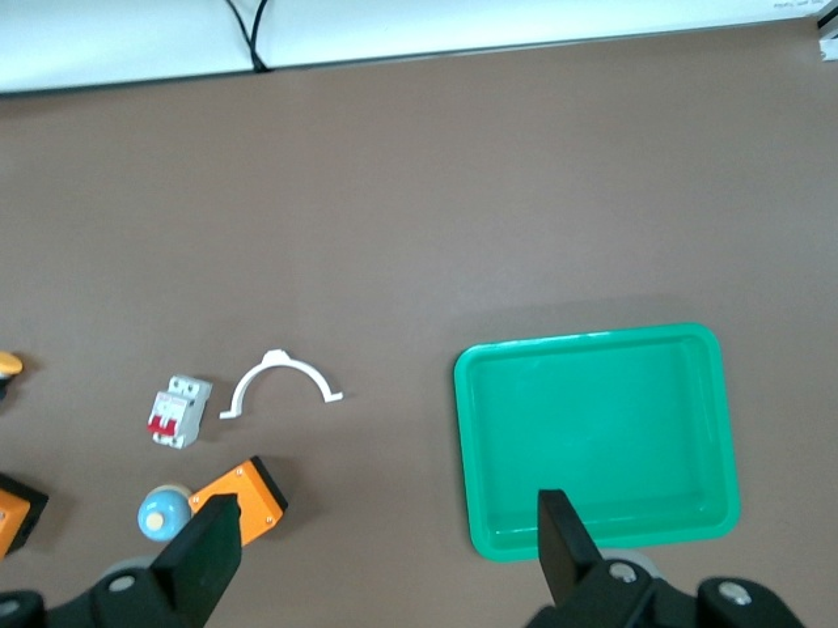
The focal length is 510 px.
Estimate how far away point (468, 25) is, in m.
0.67
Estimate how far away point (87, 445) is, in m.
0.63
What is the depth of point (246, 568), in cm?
62.7
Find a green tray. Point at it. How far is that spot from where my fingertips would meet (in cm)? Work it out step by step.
Where the fingertips would meet: at (388, 500), depth ≈ 16.4 cm
Green tray: at (612, 418), depth ≈ 64.5 cm
Forward = object depth - fingertip depth = 64.5 - 16.4 = 48.1 cm
Right of the fingertips ≈ 25.4 cm
Down from the fingertips ≈ 7.1 cm
Total distance = √(forward² + right² + down²) = √(48.1² + 25.4² + 7.1²) = 54.9 cm
